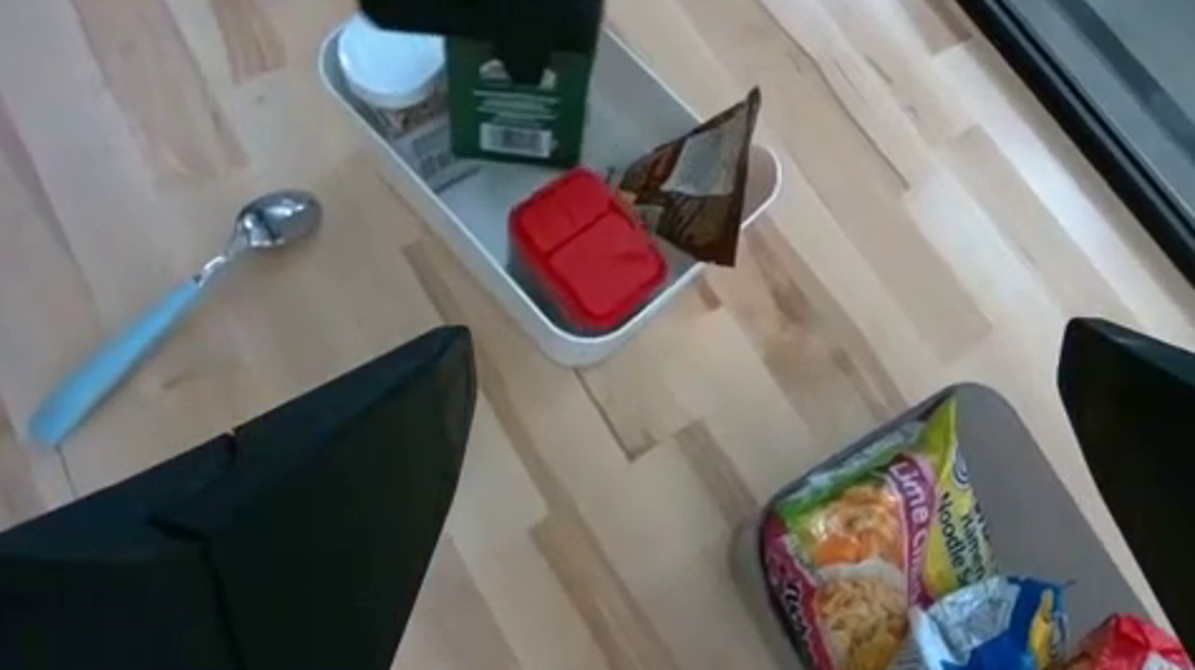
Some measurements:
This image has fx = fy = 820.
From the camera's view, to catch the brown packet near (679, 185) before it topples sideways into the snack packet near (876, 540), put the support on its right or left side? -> right
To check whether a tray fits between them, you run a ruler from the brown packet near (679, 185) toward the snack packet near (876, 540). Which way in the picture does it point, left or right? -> right
